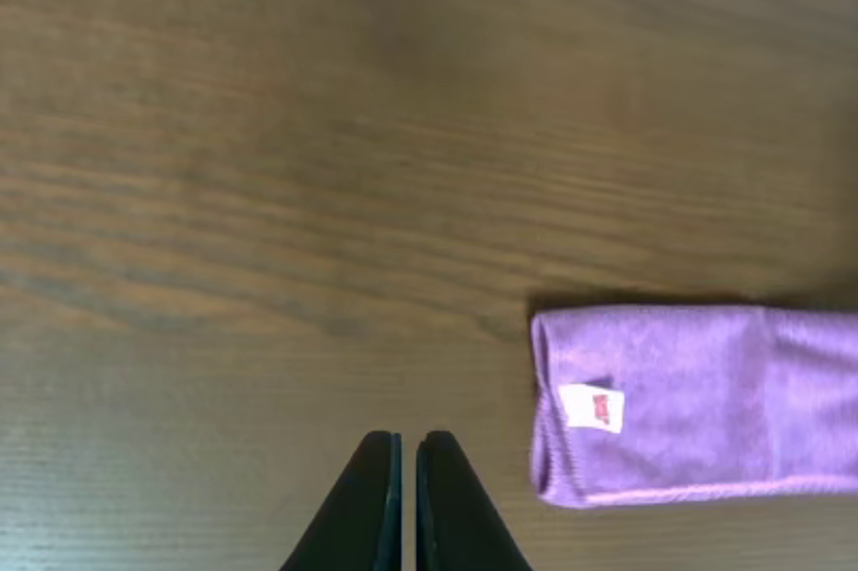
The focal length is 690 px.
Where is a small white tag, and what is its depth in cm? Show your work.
Location: (595, 404)
Opposite edges: (561, 402), (622, 411)
Apparent size = √((622 − 561)² + (411 − 402)²) = 62 px
Actual size ≈ 3.3 cm
Distance from the camera = focal length × actual size / apparent size = 690 × 3.3 / 62 = 36.7 cm
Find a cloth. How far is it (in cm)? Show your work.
Location: (754, 402)
Opposite edges: (802, 493), (811, 315)
Apparent size = √((811 − 802)² + (493 − 315)²) = 178 px
Actual size ≈ 9.9 cm
Distance from the camera = focal length × actual size / apparent size = 690 × 9.9 / 178 = 38.4 cm
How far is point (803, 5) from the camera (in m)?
0.46
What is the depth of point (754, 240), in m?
0.41
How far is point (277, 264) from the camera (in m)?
0.33
